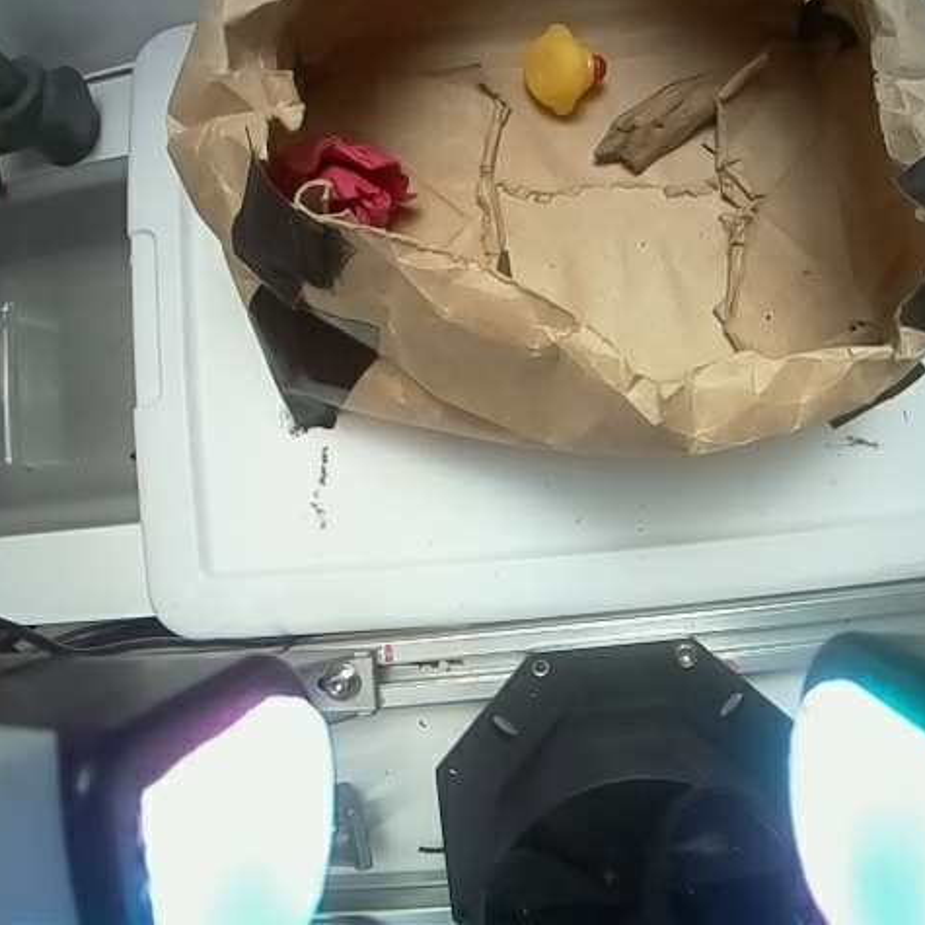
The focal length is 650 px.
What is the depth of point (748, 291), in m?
0.283
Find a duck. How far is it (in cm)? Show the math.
Position in the image: (563, 71)
Edge pixels: (530, 44), (585, 96)
Size in the image = √((585 - 530)² + (96 - 44)²) = 76 px
True size ≈ 3.4 cm
Depth = focal length × true size / size in the image = 650 × 3.4 / 76 = 29.1 cm
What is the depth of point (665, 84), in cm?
28.9
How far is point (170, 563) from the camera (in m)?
0.281
